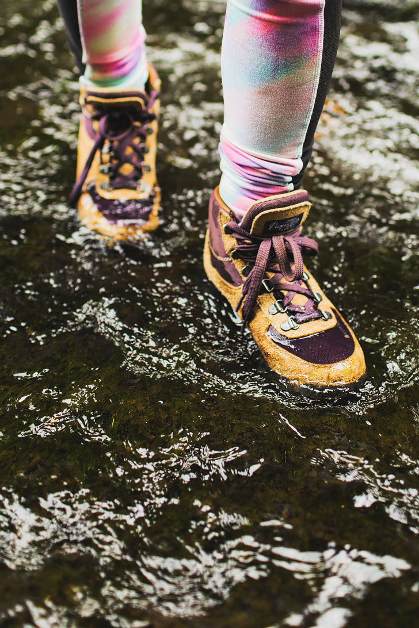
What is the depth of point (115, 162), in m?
1.293
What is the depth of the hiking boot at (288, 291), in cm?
113.2
